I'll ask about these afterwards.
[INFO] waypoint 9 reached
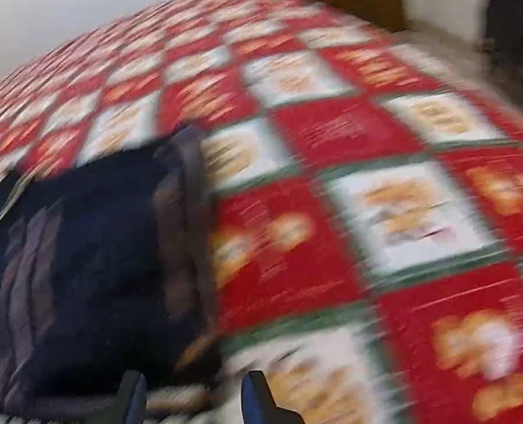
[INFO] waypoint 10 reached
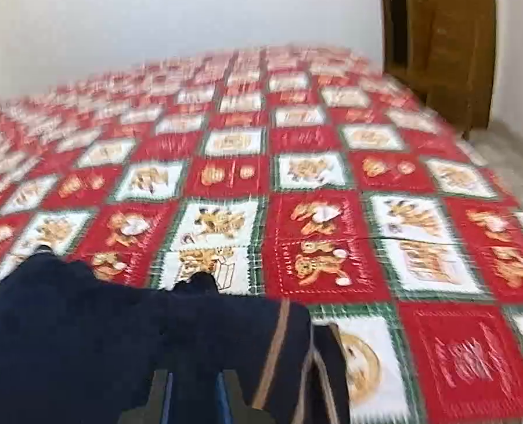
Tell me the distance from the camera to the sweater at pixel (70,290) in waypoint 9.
roughly 17.4 centimetres
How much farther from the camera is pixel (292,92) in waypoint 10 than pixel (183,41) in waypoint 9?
12.0 centimetres
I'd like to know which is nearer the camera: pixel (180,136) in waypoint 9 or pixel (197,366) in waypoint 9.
pixel (197,366) in waypoint 9
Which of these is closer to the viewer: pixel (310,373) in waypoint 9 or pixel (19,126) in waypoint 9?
pixel (310,373) in waypoint 9
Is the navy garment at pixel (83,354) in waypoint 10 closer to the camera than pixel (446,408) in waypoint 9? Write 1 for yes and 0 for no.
0
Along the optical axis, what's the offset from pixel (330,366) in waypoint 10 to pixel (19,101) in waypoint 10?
roughly 87.2 centimetres
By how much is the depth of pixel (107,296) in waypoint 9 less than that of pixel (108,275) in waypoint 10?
11.4 centimetres
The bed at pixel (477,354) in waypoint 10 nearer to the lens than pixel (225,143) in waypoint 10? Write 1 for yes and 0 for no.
1
